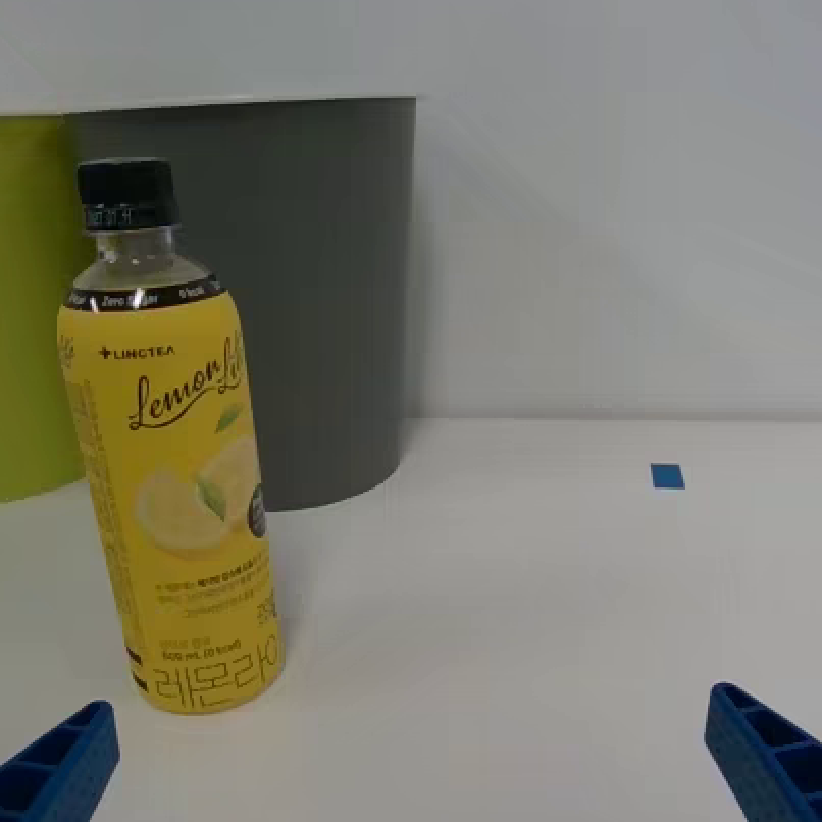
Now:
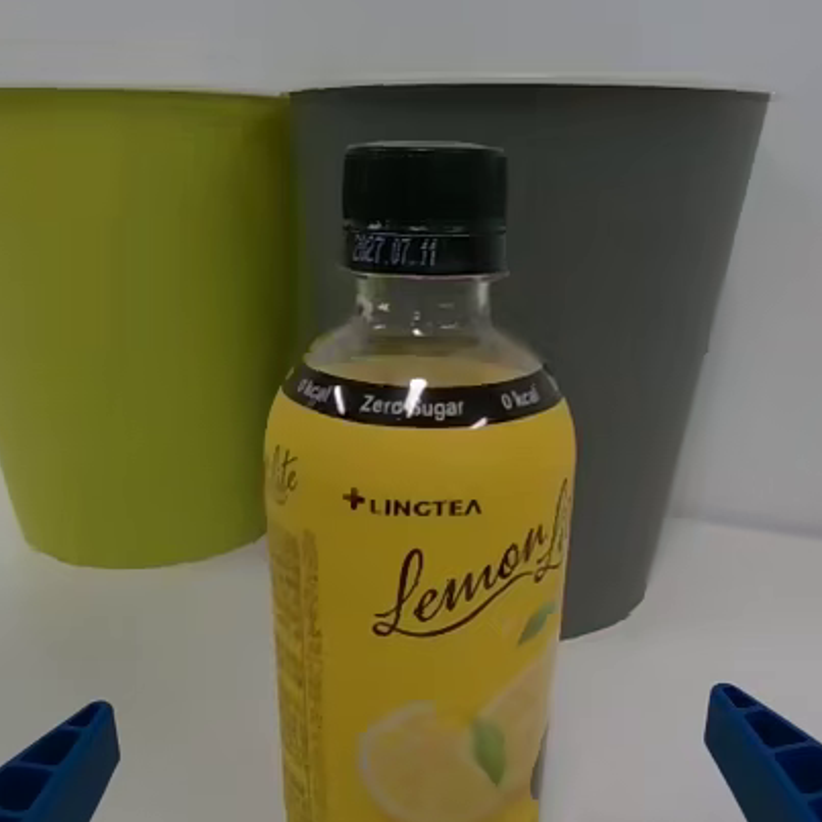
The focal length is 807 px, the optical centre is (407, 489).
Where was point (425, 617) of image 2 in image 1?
[156, 415]
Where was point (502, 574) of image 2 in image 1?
[196, 387]
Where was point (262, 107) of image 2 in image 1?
[43, 124]
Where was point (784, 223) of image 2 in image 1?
[466, 181]
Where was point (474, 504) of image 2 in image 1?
[170, 348]
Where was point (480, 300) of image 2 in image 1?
[168, 241]
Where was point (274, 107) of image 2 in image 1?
[54, 123]
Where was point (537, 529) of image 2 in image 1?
[213, 362]
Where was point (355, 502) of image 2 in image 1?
[106, 354]
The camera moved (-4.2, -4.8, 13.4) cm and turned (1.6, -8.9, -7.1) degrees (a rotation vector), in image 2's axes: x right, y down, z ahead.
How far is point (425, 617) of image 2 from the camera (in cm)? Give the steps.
Match in image 1: (156, 415)
Lens distortion: small
With the camera's turn undone = (156, 415) rotated by (-1.6, 8.9, 7.1) degrees = (297, 418)
Disparity in y = 418 − 617 = -199 px
Pixels from centre = 418 − 489 = -71 px
Depth = (focal length × move down − pixels from centre × move ahead) ÷ disparity = (807 × (-4.8) − (-71) × 13.4) ÷ (-199) = (-3873.6 − (-951.4)) ÷ (-199) = -2922.2 ÷ (-199) = 14.7 cm
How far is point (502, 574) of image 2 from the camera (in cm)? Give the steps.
Match in image 1: (196, 387)
Lens distortion: small
With the camera's turn undone = (196, 387) rotated by (-1.6, 8.9, 7.1) degrees = (338, 395)
Disparity in y = 395 − 574 = -179 px
Pixels from centre = 395 − 489 = -94 px
Depth = (focal length × move down − pixels from centre × move ahead) ÷ disparity = (807 × (-4.8) − (-94) × 13.4) ÷ (-179) = (-3873.6 − (-1259.6)) ÷ (-179) = -2614 ÷ (-179) = 14.6 cm
